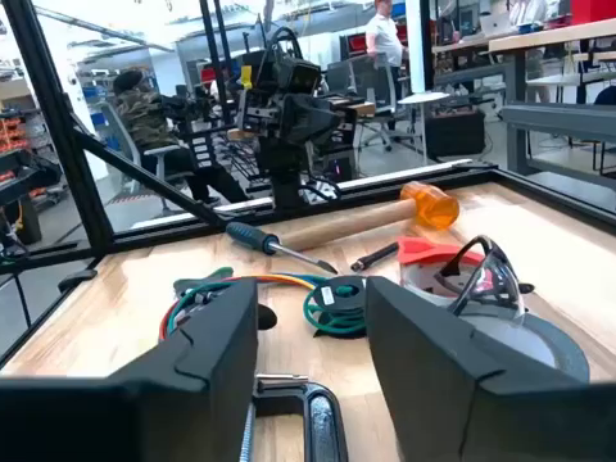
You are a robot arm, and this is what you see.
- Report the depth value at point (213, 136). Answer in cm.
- 233.9 cm
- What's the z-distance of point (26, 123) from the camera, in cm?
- 371.9 cm
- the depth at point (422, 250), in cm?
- 42.0 cm
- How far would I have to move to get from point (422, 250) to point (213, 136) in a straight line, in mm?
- 2103 mm
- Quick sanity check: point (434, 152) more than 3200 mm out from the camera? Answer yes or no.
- Yes
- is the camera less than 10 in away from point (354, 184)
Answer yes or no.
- No
